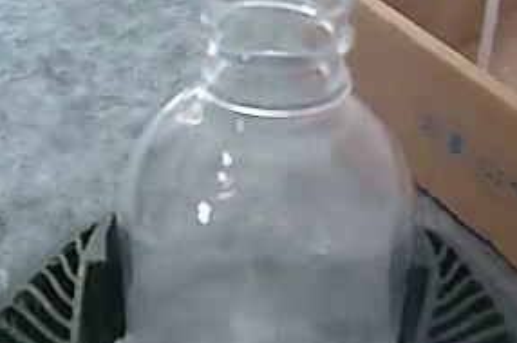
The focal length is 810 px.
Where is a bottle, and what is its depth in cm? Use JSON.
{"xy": [266, 199], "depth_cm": 11.1}
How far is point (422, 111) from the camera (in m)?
0.244
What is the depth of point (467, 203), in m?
0.247
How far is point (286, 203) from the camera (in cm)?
11.1
